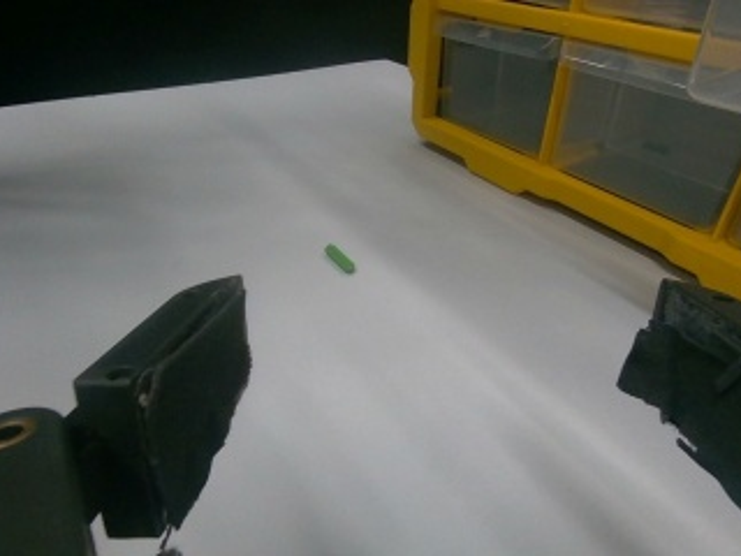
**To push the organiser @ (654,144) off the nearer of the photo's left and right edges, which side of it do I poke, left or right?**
left

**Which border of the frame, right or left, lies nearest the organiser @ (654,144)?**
right

